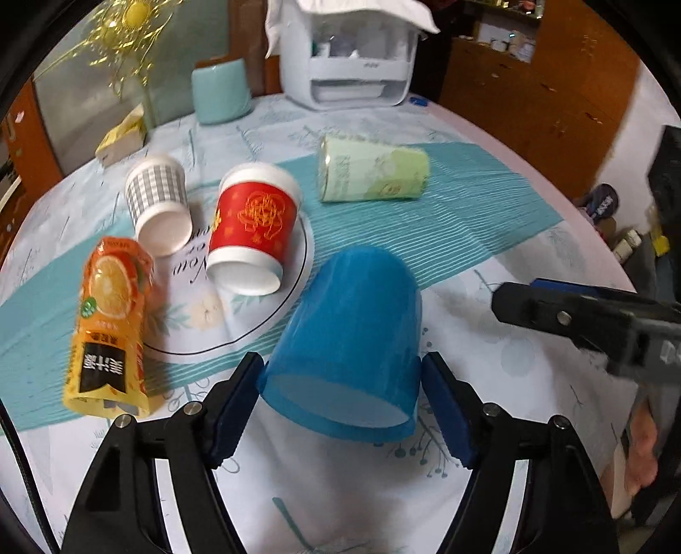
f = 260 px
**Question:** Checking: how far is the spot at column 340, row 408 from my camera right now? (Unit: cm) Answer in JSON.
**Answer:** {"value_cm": 10.1}

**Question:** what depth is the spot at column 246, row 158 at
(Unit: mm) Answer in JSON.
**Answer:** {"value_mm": 301}

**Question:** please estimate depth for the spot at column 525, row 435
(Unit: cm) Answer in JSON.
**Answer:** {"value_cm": 5.8}

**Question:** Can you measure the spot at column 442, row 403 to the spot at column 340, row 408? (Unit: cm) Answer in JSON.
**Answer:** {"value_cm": 4.2}

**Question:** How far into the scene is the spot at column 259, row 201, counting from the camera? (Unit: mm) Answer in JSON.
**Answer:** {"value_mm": 159}

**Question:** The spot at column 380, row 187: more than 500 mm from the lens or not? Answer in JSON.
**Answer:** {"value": false}

